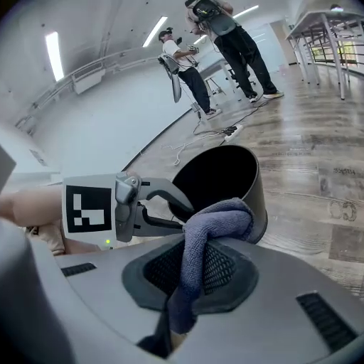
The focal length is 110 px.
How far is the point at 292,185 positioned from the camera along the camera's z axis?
0.28 m

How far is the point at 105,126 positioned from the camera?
8.758 feet

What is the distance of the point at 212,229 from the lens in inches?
3.45

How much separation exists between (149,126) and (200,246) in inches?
150.95

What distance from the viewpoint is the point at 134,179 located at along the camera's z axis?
0.494ft

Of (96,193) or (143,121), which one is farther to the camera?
(143,121)

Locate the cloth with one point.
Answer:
(216, 217)

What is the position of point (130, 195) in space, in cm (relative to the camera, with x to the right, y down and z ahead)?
(-6.6, 1.8, 13.2)

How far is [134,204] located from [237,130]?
90.6cm

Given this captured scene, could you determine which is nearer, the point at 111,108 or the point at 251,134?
the point at 251,134

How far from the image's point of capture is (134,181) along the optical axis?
0.15 m

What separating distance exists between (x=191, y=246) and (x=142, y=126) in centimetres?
379.7

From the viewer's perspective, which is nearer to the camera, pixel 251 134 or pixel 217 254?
pixel 217 254

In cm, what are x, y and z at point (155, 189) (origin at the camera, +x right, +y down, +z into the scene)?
(-4.3, 1.2, 17.3)

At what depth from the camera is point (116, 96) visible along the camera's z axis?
2.53 meters

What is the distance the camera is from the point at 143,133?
3.22 metres

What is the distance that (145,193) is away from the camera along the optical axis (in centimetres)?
16.6
